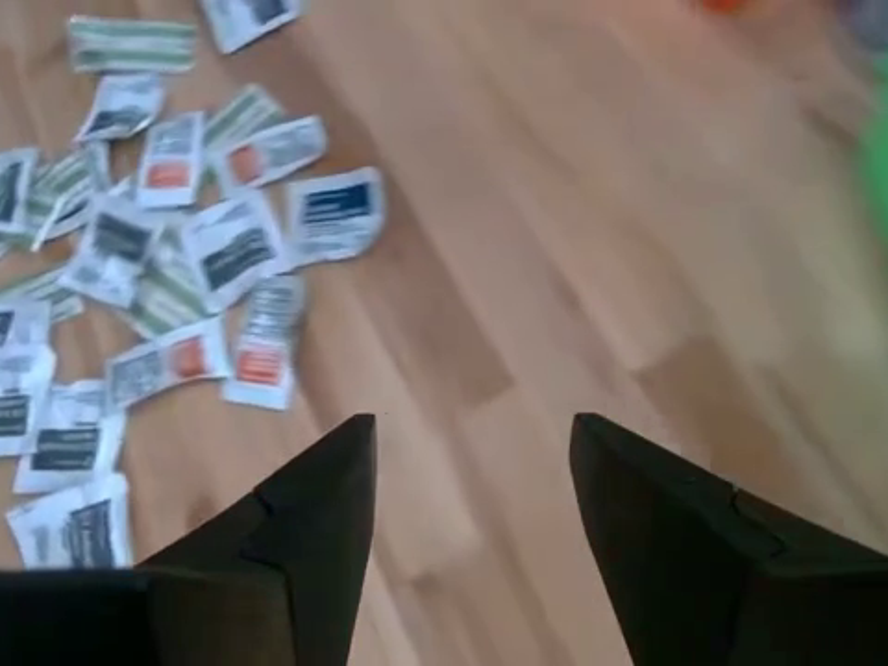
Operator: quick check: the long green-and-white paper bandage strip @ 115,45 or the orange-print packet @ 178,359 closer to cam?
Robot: The orange-print packet
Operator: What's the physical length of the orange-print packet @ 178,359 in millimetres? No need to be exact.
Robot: Approx. 62 millimeters
